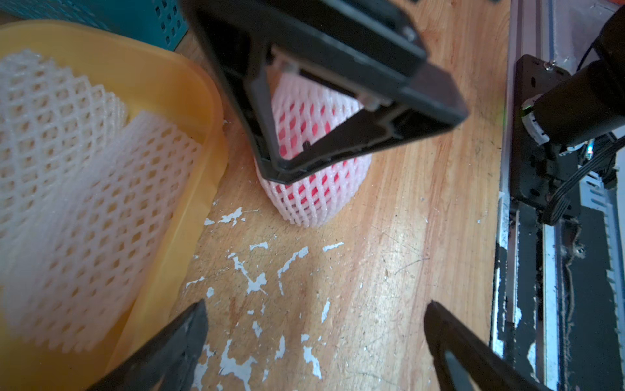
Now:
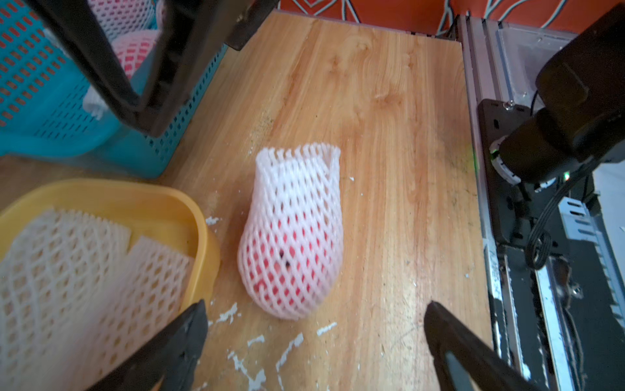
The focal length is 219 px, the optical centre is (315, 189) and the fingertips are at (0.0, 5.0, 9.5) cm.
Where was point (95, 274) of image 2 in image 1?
[86, 138]
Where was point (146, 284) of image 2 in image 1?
[146, 157]
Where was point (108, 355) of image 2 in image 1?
[101, 218]
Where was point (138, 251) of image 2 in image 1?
[138, 124]
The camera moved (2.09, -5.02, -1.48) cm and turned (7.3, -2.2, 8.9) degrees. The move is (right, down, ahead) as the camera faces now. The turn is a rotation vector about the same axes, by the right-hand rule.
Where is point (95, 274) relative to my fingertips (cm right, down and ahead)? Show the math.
Same point in image 1: (86, 138)
Lens distortion: small, but non-square pixels can throw off triangulation
Estimated depth: about 16.6 cm
Right of the camera: about -16.8 cm
Down from the camera: about 6.1 cm
From the fingertips = (right, down, depth) - fingertips = (-16.8, 6.1, 16.6) - (0.0, 5.0, 9.5) = (-16.8, 1.1, 7.1) cm
Between the fingers? no
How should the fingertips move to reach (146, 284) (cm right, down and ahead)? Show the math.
Same point in image 1: (146, 157)
Lens distortion: small, but non-square pixels can throw off triangulation
Estimated depth: about 16.3 cm
Right of the camera: about -12.7 cm
Down from the camera: about 6.7 cm
From the fingertips = (right, down, depth) - fingertips = (-12.7, 6.7, 16.3) - (0.0, 5.0, 9.5) = (-12.7, 1.7, 6.8) cm
Between the fingers? no
